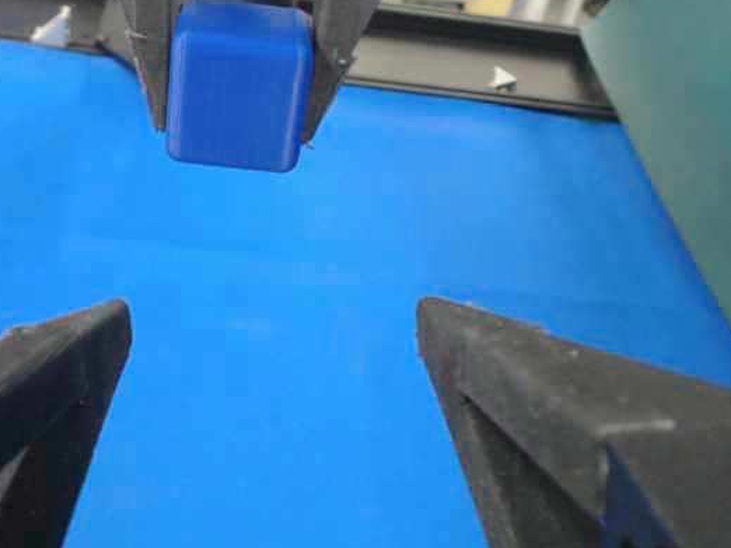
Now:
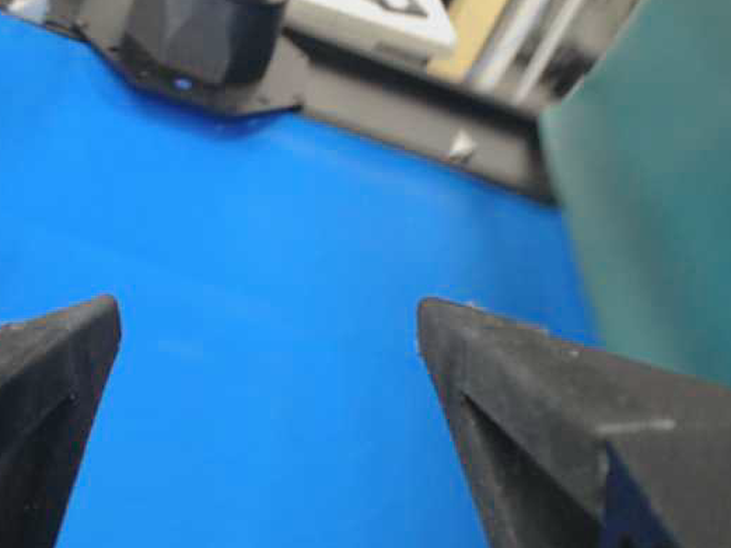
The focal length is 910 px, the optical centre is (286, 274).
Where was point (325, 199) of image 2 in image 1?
[371, 158]
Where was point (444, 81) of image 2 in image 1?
[475, 19]
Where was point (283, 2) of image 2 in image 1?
out of view
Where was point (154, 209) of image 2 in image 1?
[202, 200]
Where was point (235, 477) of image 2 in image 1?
[324, 443]
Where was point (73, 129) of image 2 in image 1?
[111, 140]
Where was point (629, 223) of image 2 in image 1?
[691, 119]
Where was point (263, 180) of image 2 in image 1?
[306, 151]
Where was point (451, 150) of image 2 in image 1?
[493, 85]
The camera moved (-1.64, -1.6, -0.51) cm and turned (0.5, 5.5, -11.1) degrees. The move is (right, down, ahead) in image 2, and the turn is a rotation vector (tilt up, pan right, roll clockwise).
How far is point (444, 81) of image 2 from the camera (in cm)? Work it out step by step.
In image 1: (475, 19)
Lens distortion: small
Without the rotation = (475, 19) rotated by (-0.5, -5.5, 11.1) degrees = (429, 64)
Parallax in y = 64 - 81 = -17 px
Pixels from centre = 64 - 274 = -210 px
Depth = (focal length * move down - pixels from centre * move ahead) / parallax = (910 * (-1.6) - (-210) * (-0.51)) / (-17) = (-1456 - 107.1) / (-17) = -1563.1 / (-17) = 91.9 cm
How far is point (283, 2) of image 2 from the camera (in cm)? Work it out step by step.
In image 1: out of view, so can't triangulate
Depth by eye ≈ 73.3 cm
